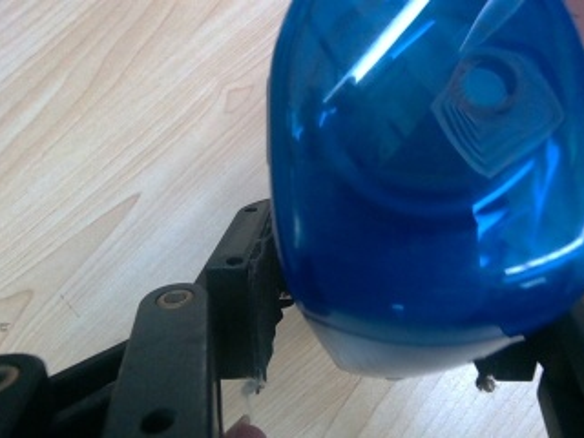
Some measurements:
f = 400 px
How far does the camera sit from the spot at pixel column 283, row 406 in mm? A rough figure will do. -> 189 millimeters.
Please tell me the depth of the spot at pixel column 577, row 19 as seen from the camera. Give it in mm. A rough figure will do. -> 171 millimeters.
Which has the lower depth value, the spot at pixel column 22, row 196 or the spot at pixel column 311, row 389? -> The spot at pixel column 311, row 389.
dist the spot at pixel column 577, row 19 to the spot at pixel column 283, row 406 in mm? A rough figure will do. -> 227 millimeters.
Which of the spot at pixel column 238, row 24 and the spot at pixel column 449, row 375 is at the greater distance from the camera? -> The spot at pixel column 238, row 24.
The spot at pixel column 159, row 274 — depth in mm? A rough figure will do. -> 207 millimeters.
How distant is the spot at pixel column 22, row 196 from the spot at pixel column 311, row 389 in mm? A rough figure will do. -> 182 millimeters.
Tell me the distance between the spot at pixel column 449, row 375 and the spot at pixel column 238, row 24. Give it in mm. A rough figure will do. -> 218 millimeters.
